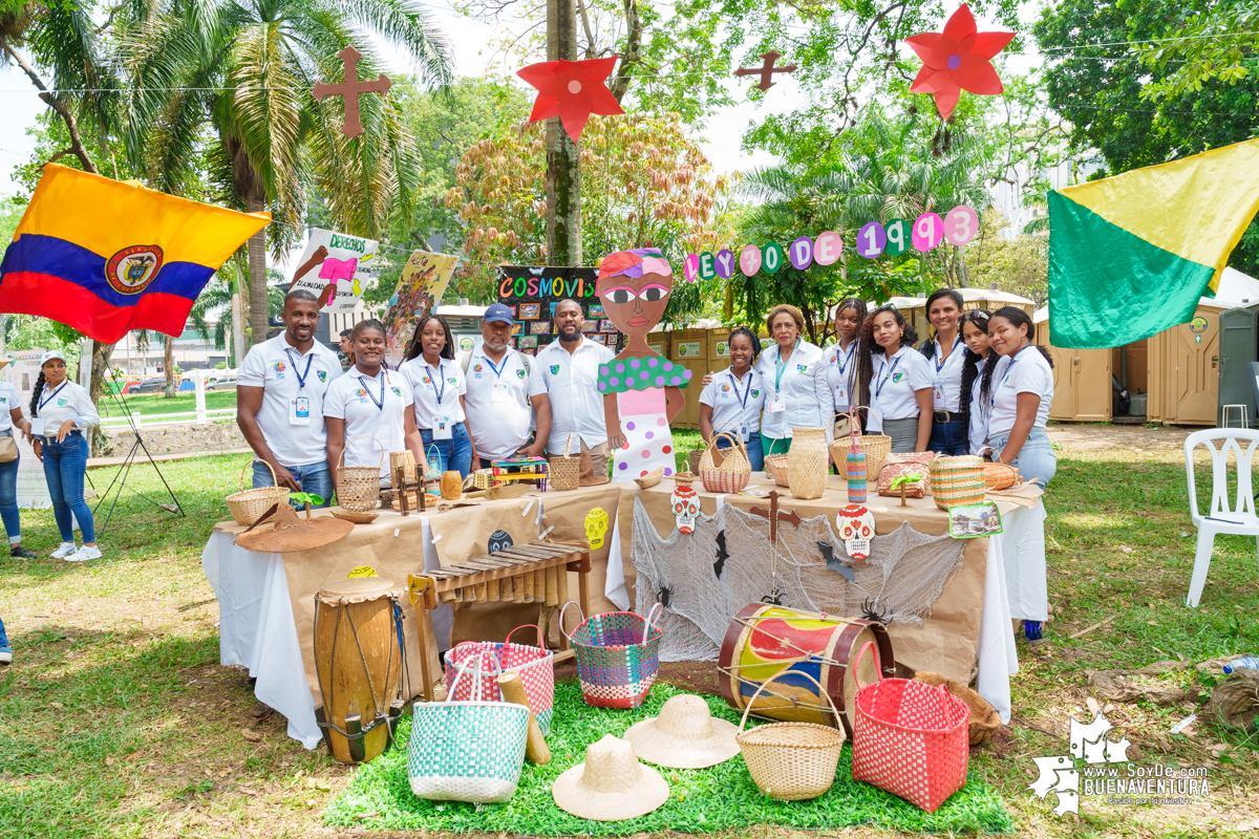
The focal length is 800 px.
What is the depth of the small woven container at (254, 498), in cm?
347.5
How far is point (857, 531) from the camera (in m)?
3.398
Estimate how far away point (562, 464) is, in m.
4.258
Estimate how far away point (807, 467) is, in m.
3.686
